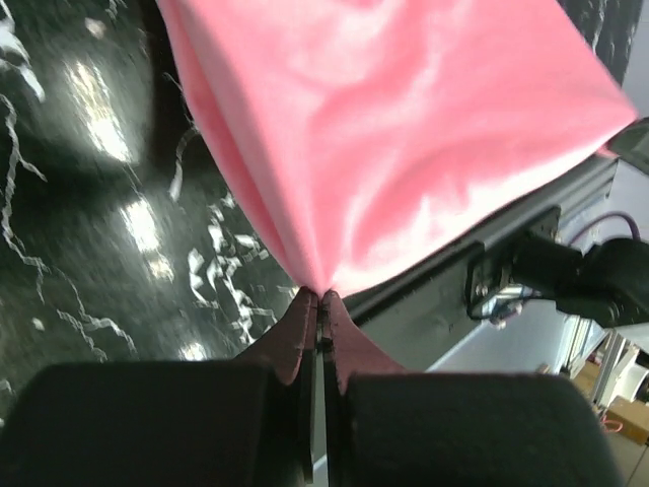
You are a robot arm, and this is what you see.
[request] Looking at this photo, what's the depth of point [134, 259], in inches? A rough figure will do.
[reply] 8 in, roughly.
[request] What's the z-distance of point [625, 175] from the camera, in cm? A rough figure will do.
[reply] It's roughly 65 cm from the lens.
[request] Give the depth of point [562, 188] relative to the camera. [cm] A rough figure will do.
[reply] Around 53 cm.
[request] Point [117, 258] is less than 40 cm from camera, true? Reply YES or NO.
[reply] YES
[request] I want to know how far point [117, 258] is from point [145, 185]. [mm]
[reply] About 39 mm.
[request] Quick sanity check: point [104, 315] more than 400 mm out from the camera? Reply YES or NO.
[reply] NO
